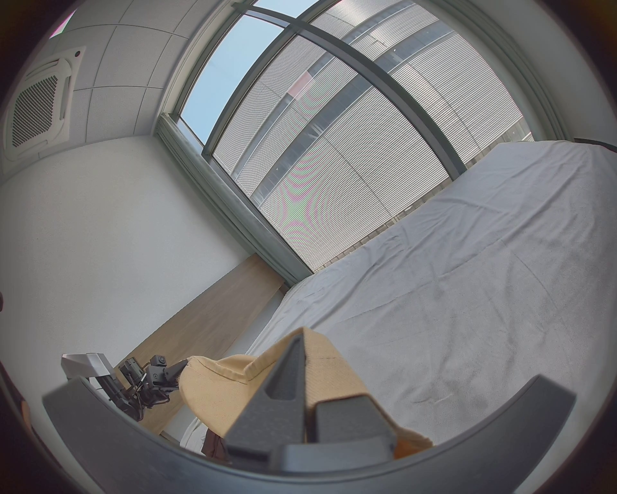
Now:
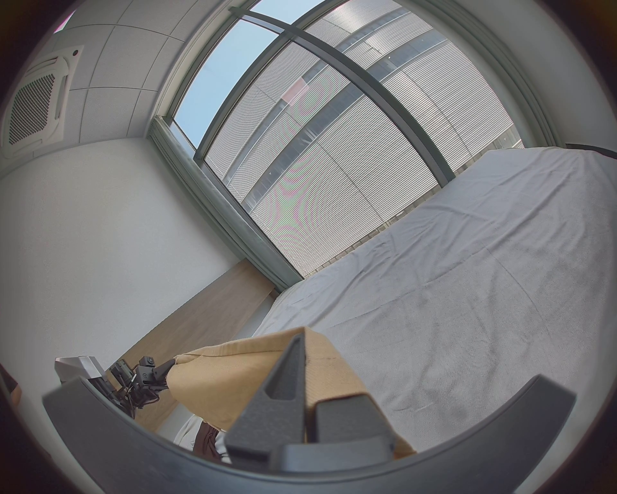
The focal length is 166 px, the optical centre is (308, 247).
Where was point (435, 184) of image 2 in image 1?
[445, 177]
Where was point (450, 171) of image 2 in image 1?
[461, 163]
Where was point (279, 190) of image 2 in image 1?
[288, 184]
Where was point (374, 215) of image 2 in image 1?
[382, 210]
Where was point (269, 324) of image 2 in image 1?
[279, 318]
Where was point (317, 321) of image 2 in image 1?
[330, 315]
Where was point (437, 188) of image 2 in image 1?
[447, 182]
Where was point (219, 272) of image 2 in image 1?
[229, 267]
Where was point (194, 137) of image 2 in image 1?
[201, 133]
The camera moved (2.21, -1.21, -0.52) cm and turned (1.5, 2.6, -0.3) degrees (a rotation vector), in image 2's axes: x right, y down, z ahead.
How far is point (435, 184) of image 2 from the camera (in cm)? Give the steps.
Match in image 1: (445, 177)
Lens distortion: too large to triangulate
Estimated depth: about 93.5 cm
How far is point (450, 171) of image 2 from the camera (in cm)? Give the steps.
Match in image 1: (461, 163)
Lens distortion: too large to triangulate
Estimated depth: about 76.8 cm
